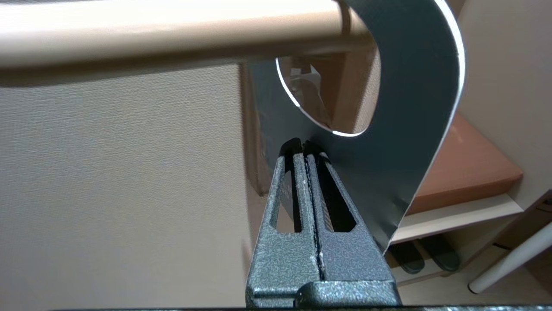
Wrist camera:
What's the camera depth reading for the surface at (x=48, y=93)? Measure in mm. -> 154
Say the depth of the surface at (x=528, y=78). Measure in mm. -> 696
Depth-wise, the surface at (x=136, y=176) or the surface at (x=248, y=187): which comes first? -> surface at (x=136, y=176)
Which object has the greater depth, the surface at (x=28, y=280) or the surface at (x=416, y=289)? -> surface at (x=416, y=289)
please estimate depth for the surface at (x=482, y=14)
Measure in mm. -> 783
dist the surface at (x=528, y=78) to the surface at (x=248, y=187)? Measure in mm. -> 825
